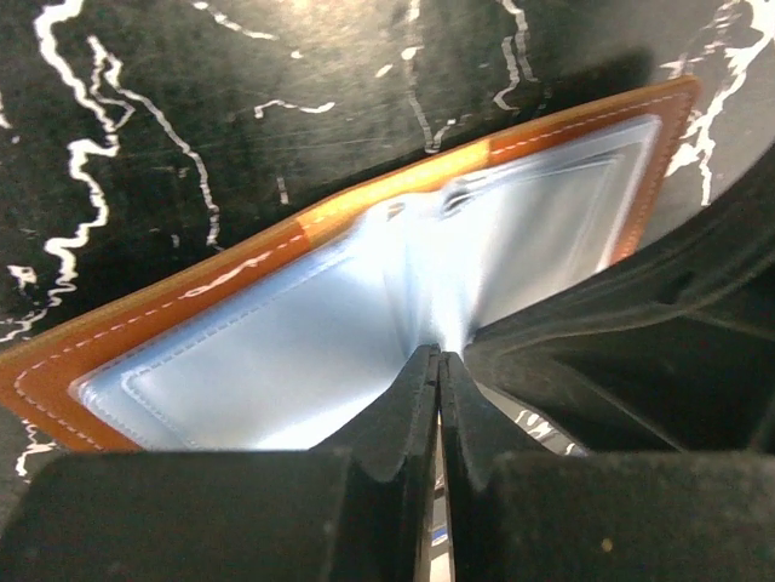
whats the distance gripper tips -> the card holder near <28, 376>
about 9.2 cm
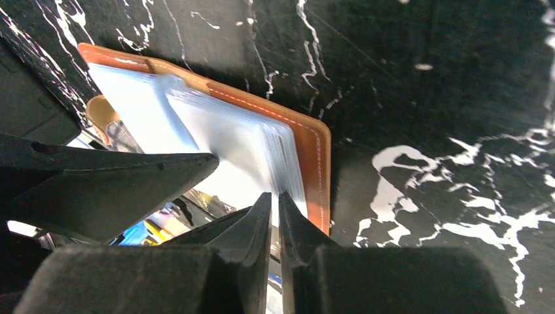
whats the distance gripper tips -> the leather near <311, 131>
about 5.5 cm
